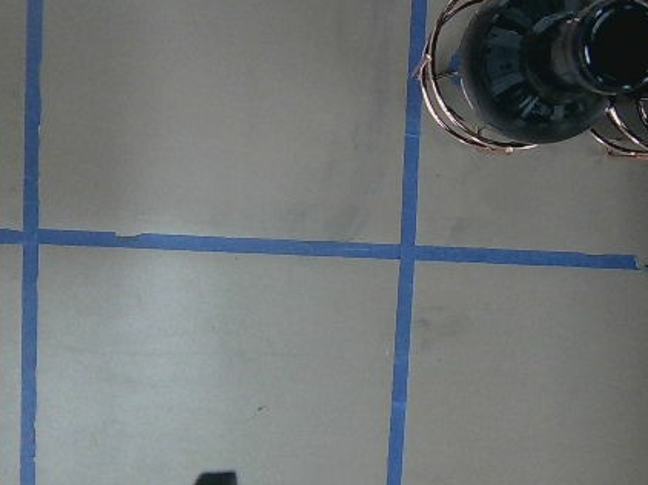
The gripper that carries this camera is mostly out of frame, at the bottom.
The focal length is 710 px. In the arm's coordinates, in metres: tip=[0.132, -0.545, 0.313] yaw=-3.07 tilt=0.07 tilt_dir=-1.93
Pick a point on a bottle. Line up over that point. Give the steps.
Bottle: pixel (550, 49)
Spot straight below the gripper: (403, 295)
Gap right in the picture: about 0.046 m
Gap up in the picture: about 0.116 m
Picture right, in the arm's axes = (cos(yaw), sin(yaw)) = (cos(-3.07), sin(-3.07)) = (-0.997, -0.072)
Picture up, in the arm's axes = (-sin(yaw), cos(yaw)) = (0.072, -0.997)
Move = gap right * picture right + gap up * picture up = 0.046 * (-0.997, -0.072) + 0.116 * (0.072, -0.997) = (-0.038, -0.119) m
Goal = tip + move = (0.132, -0.545) + (-0.038, -0.119) = (0.094, -0.664) m
Length of the move = sqrt((-0.038)^2 + (-0.119)^2) = 0.125 m
Lined up to begin with (within 0.02 m)? 0.125 >= 0.02, so no
